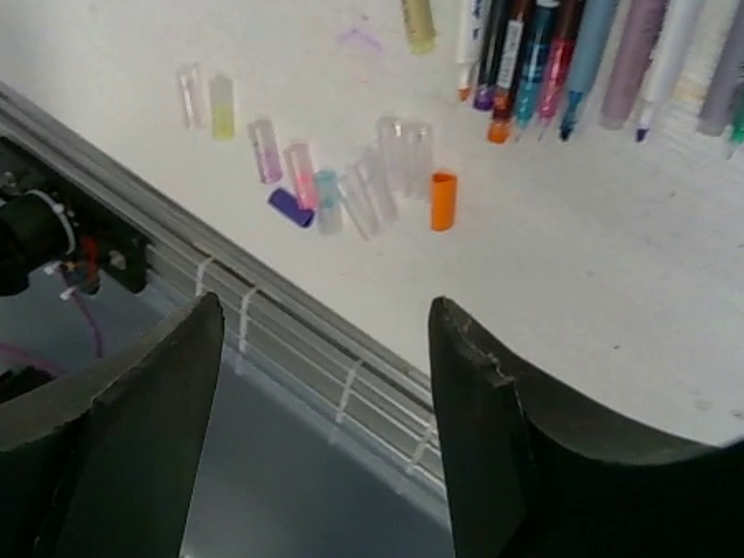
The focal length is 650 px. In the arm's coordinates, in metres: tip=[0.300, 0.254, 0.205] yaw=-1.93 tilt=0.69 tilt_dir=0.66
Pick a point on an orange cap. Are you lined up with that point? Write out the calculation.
Orange cap: at (442, 200)
Spot straight below the gripper: (581, 99)
Offset right in the image ≈ -0.061 m
Offset up in the image ≈ -0.068 m
Image right, in the arm's axes = (cos(yaw), sin(yaw)) = (cos(-1.93), sin(-1.93)) = (-0.352, -0.936)
Image up, in the arm's axes = (-sin(yaw), cos(yaw)) = (0.936, -0.352)
Move = offset right × image right + offset up × image up = -0.061 × (-0.352, -0.936) + (-0.068) × (0.936, -0.352) = (-0.042, 0.081) m
New position = tip + move = (0.300, 0.254) + (-0.042, 0.081) = (0.258, 0.335) m
Length of the move = √((-0.042)² + 0.081²) = 0.091 m
Lined up (within 0.02 m)? 0.091 ≥ 0.02, so no
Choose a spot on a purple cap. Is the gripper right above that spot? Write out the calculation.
Purple cap: at (291, 208)
Spot straight below the gripper: (581, 99)
Offset right in the image ≈ -0.163 m
Offset up in the image ≈ -0.105 m
Image right, in the arm's axes = (cos(yaw), sin(yaw)) = (cos(-1.93), sin(-1.93)) = (-0.352, -0.936)
Image up, in the arm's axes = (-sin(yaw), cos(yaw)) = (0.936, -0.352)
Move = offset right × image right + offset up × image up = -0.163 × (-0.352, -0.936) + (-0.105) × (0.936, -0.352) = (-0.041, 0.190) m
New position = tip + move = (0.300, 0.254) + (-0.041, 0.190) = (0.259, 0.444) m
Length of the move = √((-0.041)² + 0.190²) = 0.194 m
Lined up (within 0.02 m)? 0.194 ≥ 0.02, so no
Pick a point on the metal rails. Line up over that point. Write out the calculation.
Metal rails: at (235, 302)
Spot straight below the gripper: (581, 99)
Offset right in the image ≈ -0.241 m
Offset up in the image ≈ -0.223 m
Image right, in the arm's axes = (cos(yaw), sin(yaw)) = (cos(-1.93), sin(-1.93)) = (-0.352, -0.936)
Image up, in the arm's axes = (-sin(yaw), cos(yaw)) = (0.936, -0.352)
Move = offset right × image right + offset up × image up = -0.241 × (-0.352, -0.936) + (-0.223) × (0.936, -0.352) = (-0.124, 0.304) m
New position = tip + move = (0.300, 0.254) + (-0.124, 0.304) = (0.176, 0.558) m
Length of the move = √((-0.124)² + 0.304²) = 0.328 m
Lined up to begin with (within 0.02 m)? 0.328 ≥ 0.02, so no
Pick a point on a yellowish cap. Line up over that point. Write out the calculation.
Yellowish cap: at (221, 106)
Spot straight below the gripper: (581, 99)
Offset right in the image ≈ -0.221 m
Offset up in the image ≈ -0.051 m
Image right, in the arm's axes = (cos(yaw), sin(yaw)) = (cos(-1.93), sin(-1.93)) = (-0.352, -0.936)
Image up, in the arm's axes = (-sin(yaw), cos(yaw)) = (0.936, -0.352)
Move = offset right × image right + offset up × image up = -0.221 × (-0.352, -0.936) + (-0.051) × (0.936, -0.352) = (0.030, 0.225) m
New position = tip + move = (0.300, 0.254) + (0.030, 0.225) = (0.330, 0.479) m
Length of the move = √(0.030² + 0.225²) = 0.227 m
Lined up to begin with (within 0.02 m)? 0.227 ≥ 0.02, so no
